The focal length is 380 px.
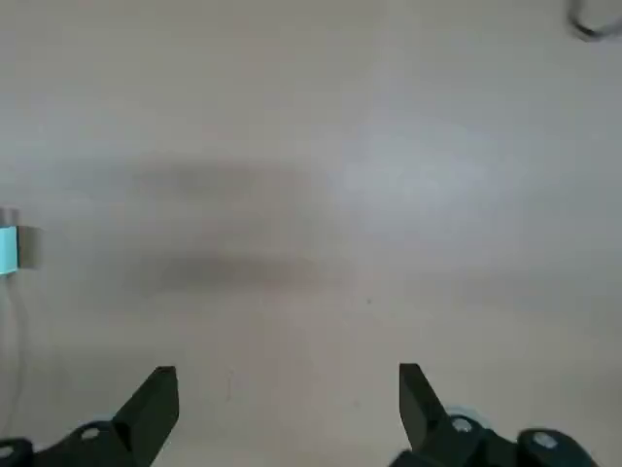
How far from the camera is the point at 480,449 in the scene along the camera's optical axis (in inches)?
3.48

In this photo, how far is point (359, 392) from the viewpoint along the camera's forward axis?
38.4 centimetres

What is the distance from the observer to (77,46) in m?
0.330

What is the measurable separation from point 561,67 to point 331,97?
0.697ft

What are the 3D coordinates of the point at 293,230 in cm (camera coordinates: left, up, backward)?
(1.8, 0.5, -35.9)

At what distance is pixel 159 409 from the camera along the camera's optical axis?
4.84 inches

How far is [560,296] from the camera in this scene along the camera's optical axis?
1.228 feet

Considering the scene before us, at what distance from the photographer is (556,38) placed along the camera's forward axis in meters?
0.338

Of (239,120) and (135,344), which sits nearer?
(239,120)

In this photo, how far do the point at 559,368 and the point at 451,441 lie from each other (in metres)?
0.379

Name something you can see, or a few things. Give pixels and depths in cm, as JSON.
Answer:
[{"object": "pale block", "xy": [9, 249], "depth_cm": 34.1}]

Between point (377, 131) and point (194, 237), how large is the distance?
0.198 meters

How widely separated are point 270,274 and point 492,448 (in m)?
0.287

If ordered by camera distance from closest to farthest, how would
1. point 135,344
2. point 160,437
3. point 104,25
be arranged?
point 160,437
point 104,25
point 135,344

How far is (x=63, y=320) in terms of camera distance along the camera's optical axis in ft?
1.205

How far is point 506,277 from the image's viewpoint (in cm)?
37.0

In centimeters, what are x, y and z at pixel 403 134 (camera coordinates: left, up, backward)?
(-8.5, 9.3, -34.8)

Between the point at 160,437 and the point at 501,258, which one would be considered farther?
the point at 501,258
